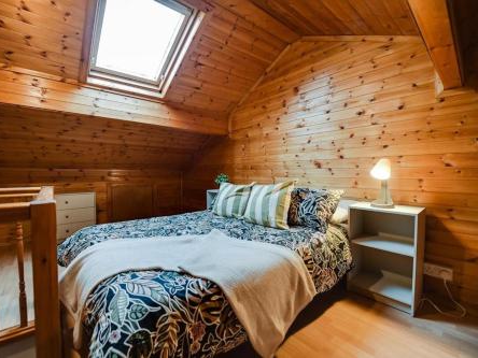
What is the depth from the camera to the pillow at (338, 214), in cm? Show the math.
Opposite edges: (339, 206), (339, 223)
True span across the view: about 15.6 cm
Span in pixels = 223 - 206 = 17 px
Focal length: about 240 px
Distance = focal length * true span / span in pixels = 240 * 15.6 / 17 = 220.2 cm
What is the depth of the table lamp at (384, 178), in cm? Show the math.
Opposite edges: (380, 158), (383, 208)
True span across the view: about 39.5 cm
Span in pixels = sqrt((383 - 380)^2 + (208 - 158)^2) = 50 px
Distance = focal length * true span / span in pixels = 240 * 39.5 / 50 = 189.6 cm
